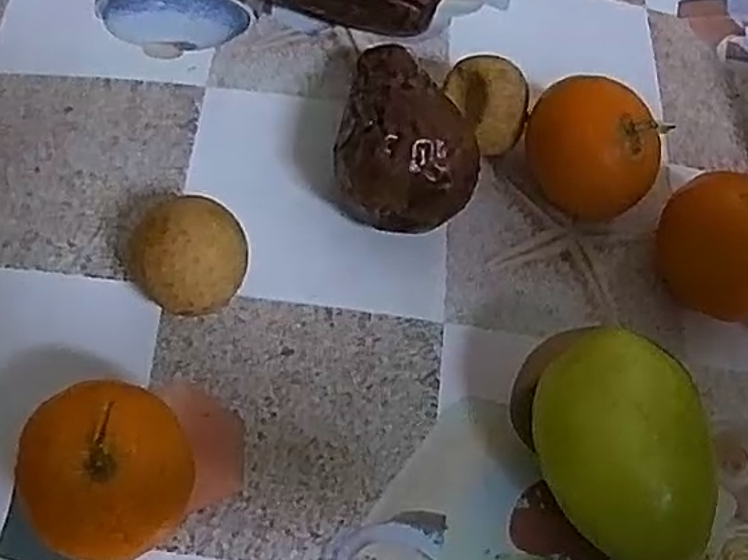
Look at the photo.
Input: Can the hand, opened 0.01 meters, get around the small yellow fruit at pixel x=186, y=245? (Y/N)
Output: N
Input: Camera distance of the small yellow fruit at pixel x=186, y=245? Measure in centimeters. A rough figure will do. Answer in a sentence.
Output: From the lens, the small yellow fruit at pixel x=186, y=245 is about 17 centimeters away.
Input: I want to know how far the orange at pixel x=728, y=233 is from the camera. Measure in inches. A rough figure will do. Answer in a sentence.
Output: Seen from the camera, the orange at pixel x=728, y=233 lies at a depth of 7 inches.
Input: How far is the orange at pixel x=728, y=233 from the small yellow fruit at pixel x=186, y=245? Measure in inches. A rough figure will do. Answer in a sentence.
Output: The small yellow fruit at pixel x=186, y=245 lies at a distance from the orange at pixel x=728, y=233 of about 5 inches.
